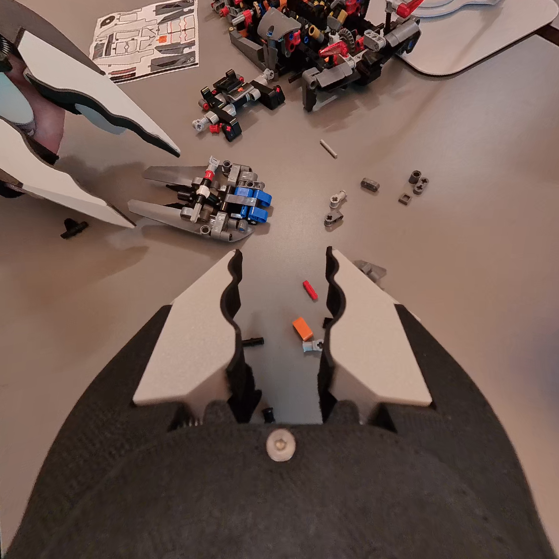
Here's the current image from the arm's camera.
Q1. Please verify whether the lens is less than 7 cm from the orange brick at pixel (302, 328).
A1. no

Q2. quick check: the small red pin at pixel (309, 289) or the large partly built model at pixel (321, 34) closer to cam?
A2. small red pin

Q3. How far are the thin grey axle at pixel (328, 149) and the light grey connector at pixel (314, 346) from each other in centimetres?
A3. 17.6

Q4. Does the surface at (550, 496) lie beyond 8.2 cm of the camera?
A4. yes

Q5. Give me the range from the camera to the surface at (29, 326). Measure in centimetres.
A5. 20.6

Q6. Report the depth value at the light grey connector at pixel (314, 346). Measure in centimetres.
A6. 16.5

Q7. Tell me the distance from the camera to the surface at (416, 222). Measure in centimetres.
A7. 19.2

